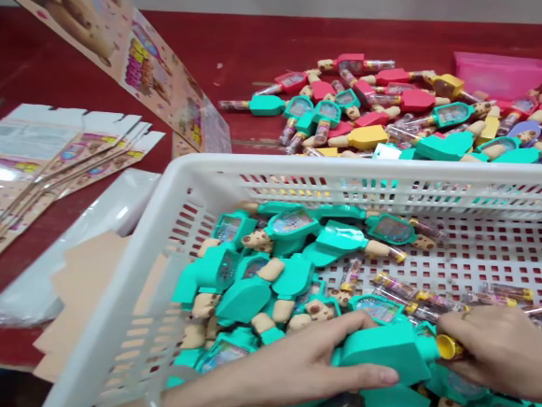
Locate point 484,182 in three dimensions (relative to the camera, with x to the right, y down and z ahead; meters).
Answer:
(0.266, -0.037, 0.318)

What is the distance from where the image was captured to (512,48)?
0.614 meters

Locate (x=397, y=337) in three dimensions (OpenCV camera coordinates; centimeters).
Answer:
(9.9, 14.3, 21.2)

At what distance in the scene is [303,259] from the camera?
44.7 cm

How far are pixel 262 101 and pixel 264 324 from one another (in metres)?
0.579

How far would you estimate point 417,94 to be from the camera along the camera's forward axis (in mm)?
584

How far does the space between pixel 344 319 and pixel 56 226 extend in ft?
2.074

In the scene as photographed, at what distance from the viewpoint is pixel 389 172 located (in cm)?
34.8

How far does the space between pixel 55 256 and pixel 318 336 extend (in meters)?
0.525

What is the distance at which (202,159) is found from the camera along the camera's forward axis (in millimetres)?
421

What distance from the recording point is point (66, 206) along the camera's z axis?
2.315ft

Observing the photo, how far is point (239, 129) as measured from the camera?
2.292 feet

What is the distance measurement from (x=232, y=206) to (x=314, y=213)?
143 millimetres

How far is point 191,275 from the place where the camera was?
41.9cm

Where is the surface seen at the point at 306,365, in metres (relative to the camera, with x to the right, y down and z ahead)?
(0.026, 0.159, 0.212)

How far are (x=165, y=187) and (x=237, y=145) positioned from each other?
0.995ft

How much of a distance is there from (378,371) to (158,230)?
0.988 ft

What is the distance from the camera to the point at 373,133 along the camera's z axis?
0.536 metres
